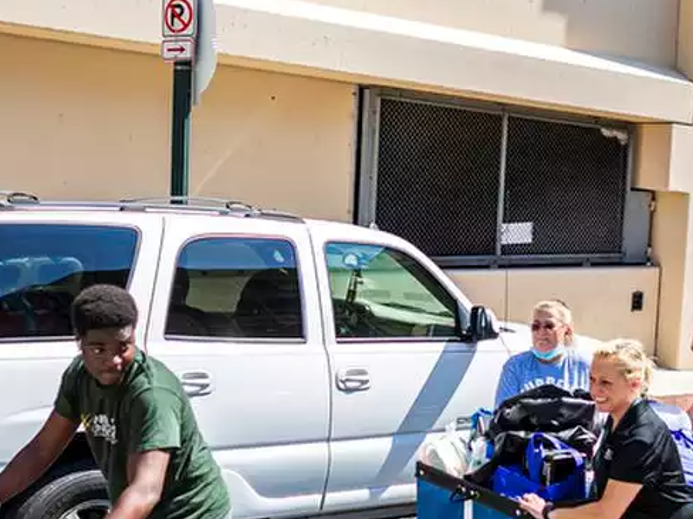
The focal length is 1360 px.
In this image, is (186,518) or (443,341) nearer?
(186,518)

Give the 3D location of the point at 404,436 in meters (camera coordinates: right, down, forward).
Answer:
(0.29, 0.89, 6.80)

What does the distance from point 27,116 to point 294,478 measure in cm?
537

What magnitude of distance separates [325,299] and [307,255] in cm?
23

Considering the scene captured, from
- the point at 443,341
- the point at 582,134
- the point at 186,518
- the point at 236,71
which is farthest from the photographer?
the point at 582,134

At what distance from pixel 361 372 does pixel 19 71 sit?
5279 millimetres

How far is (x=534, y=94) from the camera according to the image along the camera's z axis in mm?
13349

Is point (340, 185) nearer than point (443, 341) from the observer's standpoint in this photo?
No

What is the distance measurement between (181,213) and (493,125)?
8081 mm

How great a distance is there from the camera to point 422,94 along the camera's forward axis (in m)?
13.2

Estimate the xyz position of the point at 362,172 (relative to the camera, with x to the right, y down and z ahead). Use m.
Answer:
(0.15, -0.82, 12.90)

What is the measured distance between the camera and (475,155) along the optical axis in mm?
13817

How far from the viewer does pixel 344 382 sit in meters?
6.56

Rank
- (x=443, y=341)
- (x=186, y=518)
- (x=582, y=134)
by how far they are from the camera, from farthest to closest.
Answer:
(x=582, y=134), (x=443, y=341), (x=186, y=518)

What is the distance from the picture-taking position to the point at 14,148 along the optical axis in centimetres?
1076

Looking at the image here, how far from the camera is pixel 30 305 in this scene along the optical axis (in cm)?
577

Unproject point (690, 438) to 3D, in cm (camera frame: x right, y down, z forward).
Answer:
(134, 70, 531)

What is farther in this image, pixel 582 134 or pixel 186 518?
pixel 582 134

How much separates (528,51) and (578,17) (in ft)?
3.26

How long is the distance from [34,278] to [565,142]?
378 inches

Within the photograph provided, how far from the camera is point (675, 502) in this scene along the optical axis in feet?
15.2

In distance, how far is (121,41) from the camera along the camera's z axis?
10688 mm

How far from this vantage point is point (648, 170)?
1479 cm
